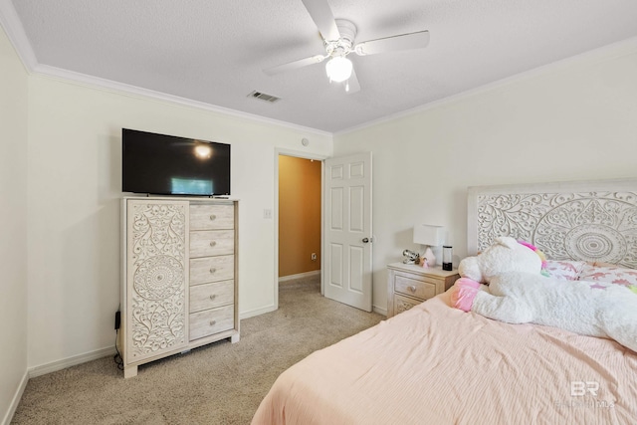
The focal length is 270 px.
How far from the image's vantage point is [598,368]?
110 cm

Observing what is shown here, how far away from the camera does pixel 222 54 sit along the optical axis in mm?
2021

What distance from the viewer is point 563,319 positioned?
4.78ft

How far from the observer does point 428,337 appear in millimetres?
1384

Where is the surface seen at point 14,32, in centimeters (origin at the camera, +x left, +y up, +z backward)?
(187, 111, -168)

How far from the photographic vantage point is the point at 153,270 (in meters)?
2.21

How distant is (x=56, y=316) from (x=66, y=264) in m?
0.43

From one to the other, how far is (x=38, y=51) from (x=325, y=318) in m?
3.46

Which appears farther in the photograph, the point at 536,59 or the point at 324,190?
the point at 324,190

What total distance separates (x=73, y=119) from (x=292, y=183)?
316 centimetres

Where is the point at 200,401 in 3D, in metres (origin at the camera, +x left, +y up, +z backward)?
(0.81, -1.29, -1.87)

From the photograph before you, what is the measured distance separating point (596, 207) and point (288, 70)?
237 cm

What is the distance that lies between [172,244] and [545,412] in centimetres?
245

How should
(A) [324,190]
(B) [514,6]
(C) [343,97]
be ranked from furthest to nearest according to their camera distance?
(A) [324,190]
(C) [343,97]
(B) [514,6]

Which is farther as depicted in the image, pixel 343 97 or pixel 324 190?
pixel 324 190

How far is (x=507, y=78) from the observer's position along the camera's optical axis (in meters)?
2.37

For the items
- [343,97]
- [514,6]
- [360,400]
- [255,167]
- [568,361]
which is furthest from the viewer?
[255,167]

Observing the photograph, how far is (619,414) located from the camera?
34.1 inches

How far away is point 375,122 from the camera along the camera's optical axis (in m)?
3.50

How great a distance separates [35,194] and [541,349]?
3.47 m

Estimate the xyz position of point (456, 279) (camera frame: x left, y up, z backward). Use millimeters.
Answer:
(-1285, -621, -2547)

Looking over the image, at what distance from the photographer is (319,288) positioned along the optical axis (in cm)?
453

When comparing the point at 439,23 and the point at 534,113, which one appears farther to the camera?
the point at 534,113
